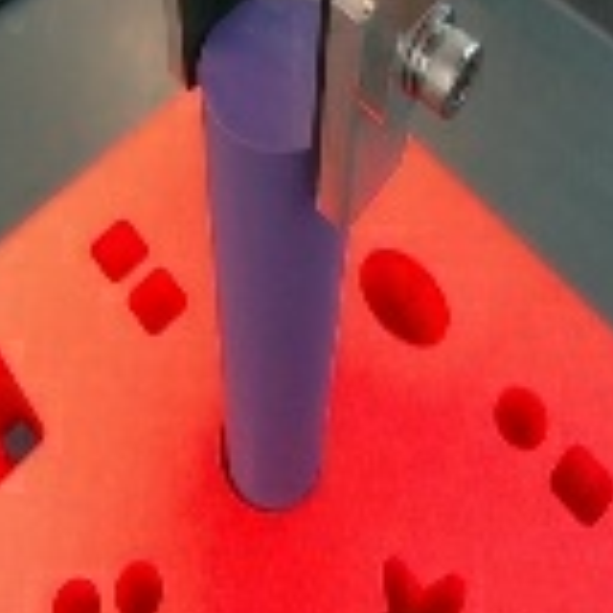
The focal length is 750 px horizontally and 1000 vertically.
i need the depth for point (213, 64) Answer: approx. 14.1 cm
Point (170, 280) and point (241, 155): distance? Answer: approx. 15.2 cm
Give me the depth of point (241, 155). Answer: approx. 13.6 cm
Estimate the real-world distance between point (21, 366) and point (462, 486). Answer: approx. 15.6 cm
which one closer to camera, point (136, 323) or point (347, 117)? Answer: point (347, 117)
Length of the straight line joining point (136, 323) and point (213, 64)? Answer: approx. 14.3 cm
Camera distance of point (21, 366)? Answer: approx. 26.1 cm
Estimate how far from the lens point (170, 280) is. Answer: approx. 28.3 cm
